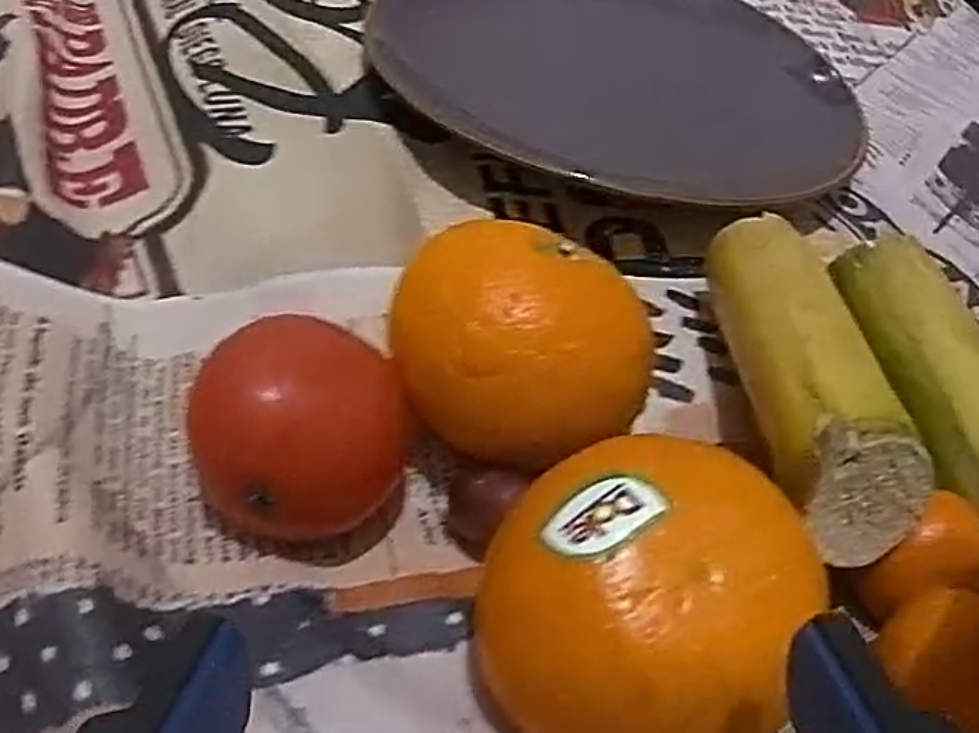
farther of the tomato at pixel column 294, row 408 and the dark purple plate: The dark purple plate.
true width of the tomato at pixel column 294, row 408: 4.6 centimetres.
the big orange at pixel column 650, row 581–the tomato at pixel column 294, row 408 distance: 7.8 centimetres.
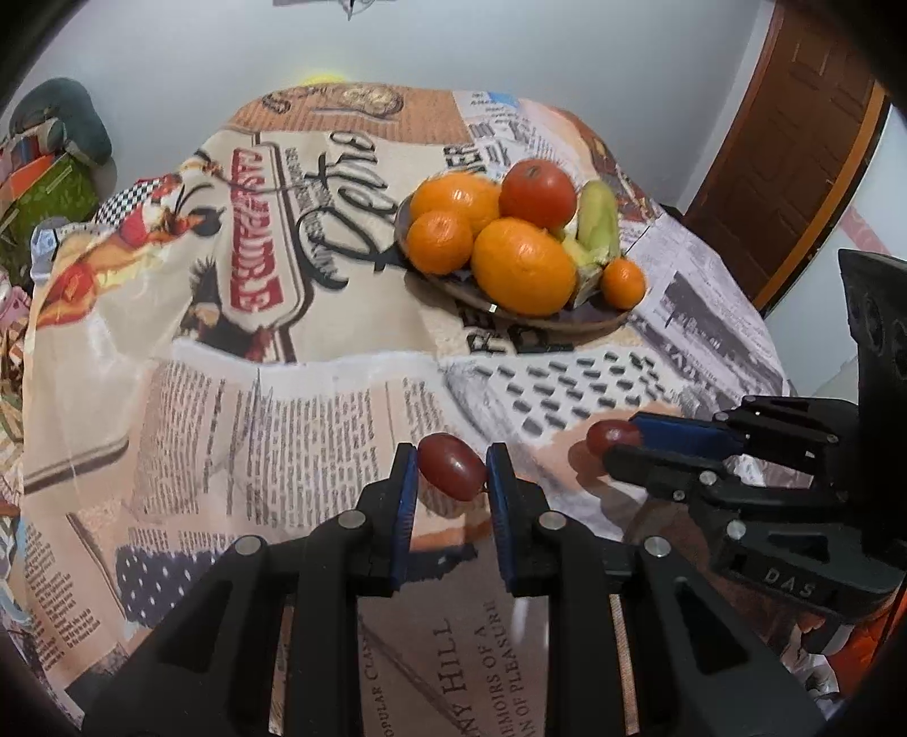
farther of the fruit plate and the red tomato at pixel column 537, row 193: The fruit plate.
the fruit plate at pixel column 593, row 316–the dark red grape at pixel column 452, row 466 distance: 15.5 centimetres.
